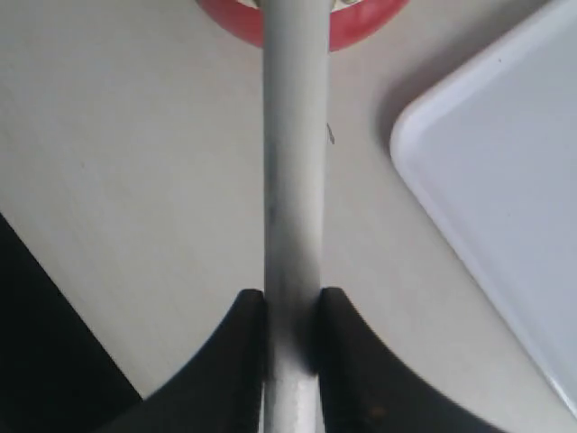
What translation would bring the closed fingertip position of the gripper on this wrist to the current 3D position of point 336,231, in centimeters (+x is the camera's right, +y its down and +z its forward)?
(3.1, -1.3, 17.1)

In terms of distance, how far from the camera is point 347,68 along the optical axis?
277mm

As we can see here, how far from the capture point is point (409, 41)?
10.71 inches

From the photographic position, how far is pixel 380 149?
28.2 cm

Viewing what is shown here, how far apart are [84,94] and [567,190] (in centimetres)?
31.1

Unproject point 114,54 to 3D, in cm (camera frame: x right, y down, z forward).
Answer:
(-11.1, -9.3, 28.7)

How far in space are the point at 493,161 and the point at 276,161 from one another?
22.4cm

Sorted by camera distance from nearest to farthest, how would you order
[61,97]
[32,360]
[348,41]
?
1. [348,41]
2. [61,97]
3. [32,360]

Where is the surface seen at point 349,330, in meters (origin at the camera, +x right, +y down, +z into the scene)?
(0.013, 0.027, 0.092)

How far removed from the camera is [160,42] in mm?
284

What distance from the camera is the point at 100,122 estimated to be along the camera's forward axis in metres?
0.293

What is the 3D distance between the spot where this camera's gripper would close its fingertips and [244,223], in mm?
179

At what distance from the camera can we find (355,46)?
27.5 cm

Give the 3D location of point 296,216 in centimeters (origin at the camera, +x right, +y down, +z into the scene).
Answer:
(0.2, 0.4, 9.7)

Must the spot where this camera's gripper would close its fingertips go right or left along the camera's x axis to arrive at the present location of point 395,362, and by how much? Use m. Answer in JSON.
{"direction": "right", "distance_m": 0.018}

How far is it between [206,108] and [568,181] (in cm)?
23.0

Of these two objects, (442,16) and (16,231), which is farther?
(16,231)

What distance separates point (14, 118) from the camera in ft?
0.976

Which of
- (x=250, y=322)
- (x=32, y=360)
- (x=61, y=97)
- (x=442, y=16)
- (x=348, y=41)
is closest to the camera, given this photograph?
(x=250, y=322)

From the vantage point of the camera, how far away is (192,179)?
0.964ft

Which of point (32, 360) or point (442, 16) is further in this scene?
point (32, 360)

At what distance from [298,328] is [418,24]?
0.750 ft

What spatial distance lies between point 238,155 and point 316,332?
0.197 meters

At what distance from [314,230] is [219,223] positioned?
8.03 inches

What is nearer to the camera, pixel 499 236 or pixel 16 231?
pixel 499 236

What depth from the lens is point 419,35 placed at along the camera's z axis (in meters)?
0.271

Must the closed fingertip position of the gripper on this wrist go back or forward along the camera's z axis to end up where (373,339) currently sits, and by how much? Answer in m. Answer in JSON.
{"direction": "back", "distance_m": 0.031}
